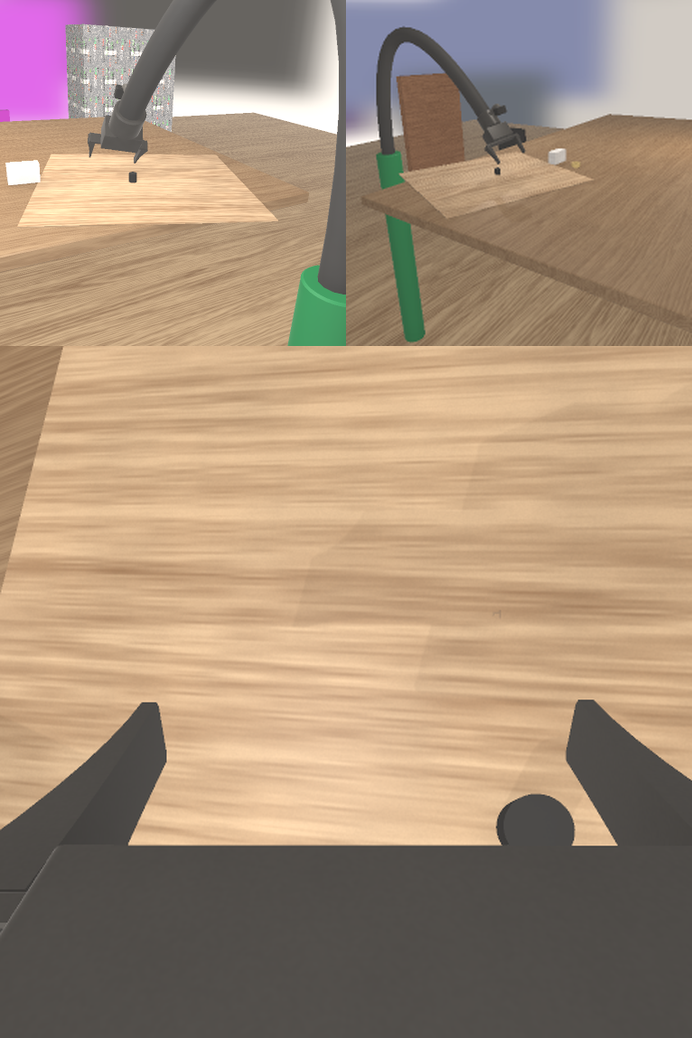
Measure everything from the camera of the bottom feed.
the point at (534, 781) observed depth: 175 millimeters
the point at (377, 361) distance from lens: 222 millimeters
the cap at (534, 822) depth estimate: 153 millimeters
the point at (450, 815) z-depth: 176 millimeters
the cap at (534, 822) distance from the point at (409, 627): 76 millimeters
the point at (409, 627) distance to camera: 193 millimeters
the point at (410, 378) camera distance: 218 millimeters
